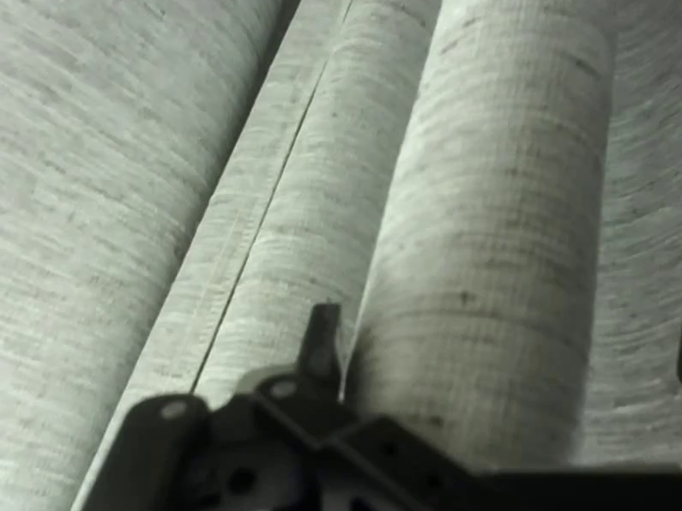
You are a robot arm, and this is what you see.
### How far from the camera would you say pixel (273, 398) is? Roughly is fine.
Its depth is about 4 inches.

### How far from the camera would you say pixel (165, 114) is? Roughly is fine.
Its depth is about 13 inches.

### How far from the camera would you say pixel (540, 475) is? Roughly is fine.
Its depth is about 4 inches.

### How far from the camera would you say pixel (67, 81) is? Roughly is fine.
Its depth is about 12 inches.

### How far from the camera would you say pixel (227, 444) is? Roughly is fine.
Its depth is about 4 inches.

